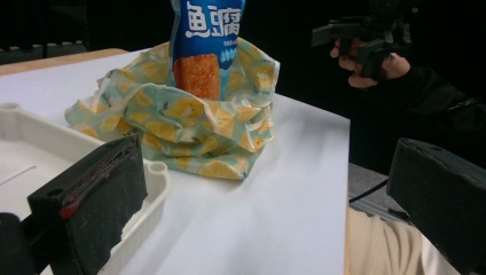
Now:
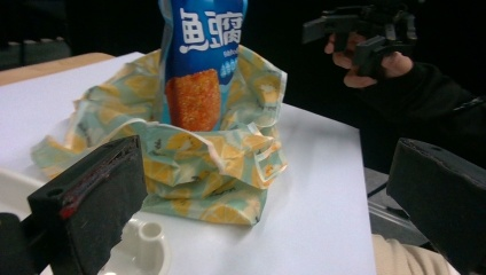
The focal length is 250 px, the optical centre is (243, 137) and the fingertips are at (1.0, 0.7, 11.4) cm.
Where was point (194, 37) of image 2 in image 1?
[198, 25]
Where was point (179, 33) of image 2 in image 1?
[185, 20]
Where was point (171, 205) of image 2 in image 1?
[174, 161]
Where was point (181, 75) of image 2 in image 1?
[186, 55]
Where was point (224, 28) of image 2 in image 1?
[224, 21]
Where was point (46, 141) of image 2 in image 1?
[77, 104]
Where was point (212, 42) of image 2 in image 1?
[213, 31]
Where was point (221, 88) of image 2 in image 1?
[221, 72]
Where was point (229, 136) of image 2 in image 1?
[223, 105]
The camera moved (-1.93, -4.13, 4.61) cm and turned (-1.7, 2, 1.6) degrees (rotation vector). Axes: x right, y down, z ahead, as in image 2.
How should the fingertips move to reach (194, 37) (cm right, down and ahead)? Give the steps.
Match in image 1: (198, 25)
Lens distortion: small
With the camera's turn undone = (198, 25) rotated by (1.7, -2, -1.6) degrees = (185, 17)
Disparity in y = 17 − 37 = -20 px
Pixels from centre = 17 − 137 = -120 px
Depth = (focal length × move down − pixels from centre × move ahead) ÷ disparity = (250 × (-4.13) − (-120) × 4.61) ÷ (-20) = (-1032.5 − (-553.2)) ÷ (-20) = -479.3 ÷ (-20) = 24.0 cm
Right of the camera = (x − centre x) × depth ÷ focal length = (194 − 243) × 24.0 ÷ 250 = -4.7 cm
Down from the camera = (y − centre y) × depth ÷ focal length = (37 − 137) × 24.0 ÷ 250 = -9.6 cm
From the fingertips = (right, down, depth) − fingertips = (-4.7, -9.6, 24.0) − (1.0, 0.7, 11.4) = (-5.7, -10.3, 12.6) cm
Is that point where the fingertips would close? no
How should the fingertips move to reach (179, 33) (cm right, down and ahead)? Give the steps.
Match in image 1: (185, 20)
Lens distortion: small
With the camera's turn undone = (185, 20) rotated by (1.7, -2, -1.6) degrees = (171, 12)
Disparity in y = 12 − 33 = -21 px
Pixels from centre = 12 − 137 = -125 px
Depth = (focal length × move down − pixels from centre × move ahead) ÷ disparity = (250 × (-4.13) − (-125) × 4.61) ÷ (-21) = (-1032.5 − (-576.25)) ÷ (-21) = -456.25 ÷ (-21) = 21.7 cm
Right of the camera = (x − centre x) × depth ÷ focal length = (179 − 243) × 21.7 ÷ 250 = -5.6 cm
Down from the camera = (y − centre y) × depth ÷ focal length = (33 − 137) × 21.7 ÷ 250 = -9.0 cm
From the fingertips = (right, down, depth) − fingertips = (-5.6, -9.0, 21.7) − (1.0, 0.7, 11.4) = (-6.6, -9.7, 10.3) cm
Is that point where the fingertips would close? no
